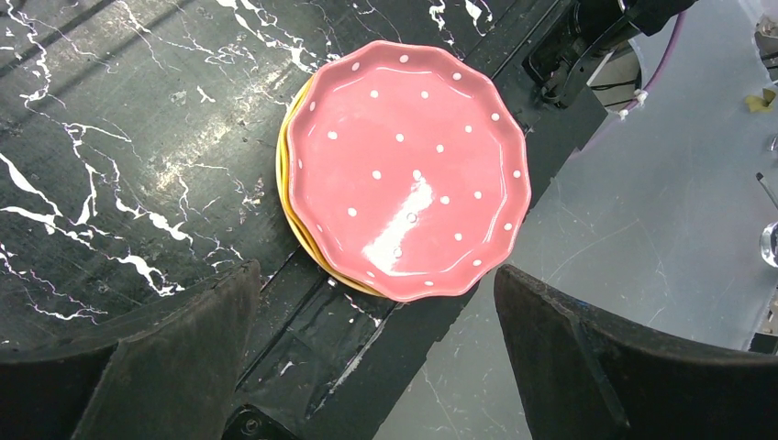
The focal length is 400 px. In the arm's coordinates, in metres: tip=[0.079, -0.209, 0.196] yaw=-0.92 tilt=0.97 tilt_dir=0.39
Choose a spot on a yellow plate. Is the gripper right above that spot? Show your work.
Yellow plate: pixel (282, 153)
Going straight down, the gripper lands at: (297, 255)
Gap right in the image ≈ -0.019 m
Gap up in the image ≈ 0.072 m
Image right, in the arm's axes = (cos(yaw), sin(yaw)) = (cos(-0.92), sin(-0.92)) = (0.606, -0.796)
Image up, in the arm's axes = (-sin(yaw), cos(yaw)) = (0.796, 0.606)
Move = gap right · image right + gap up · image up = -0.019 · (0.606, -0.796) + 0.072 · (0.796, 0.606) = (0.046, 0.059) m
New position = tip + move = (0.079, -0.209) + (0.046, 0.059) = (0.125, -0.150) m
Length of the move = √(0.046² + 0.059²) = 0.075 m
Lined up (within 0.02 m)? 0.075 ≥ 0.02, so no
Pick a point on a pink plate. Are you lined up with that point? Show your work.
Pink plate: pixel (409, 182)
Going straight down, the gripper lands at: (297, 255)
Gap right in the image ≈ 0.077 m
Gap up in the image ≈ 0.057 m
Image right, in the arm's axes = (cos(yaw), sin(yaw)) = (cos(-0.92), sin(-0.92)) = (0.606, -0.796)
Image up, in the arm's axes = (-sin(yaw), cos(yaw)) = (0.796, 0.606)
Move = gap right · image right + gap up · image up = 0.077 · (0.606, -0.796) + 0.057 · (0.796, 0.606) = (0.092, -0.027) m
New position = tip + move = (0.079, -0.209) + (0.092, -0.027) = (0.171, -0.236) m
Length of the move = √(0.092² + (-0.027)²) = 0.096 m
Lined up (within 0.02 m)? 0.096 ≥ 0.02, so no
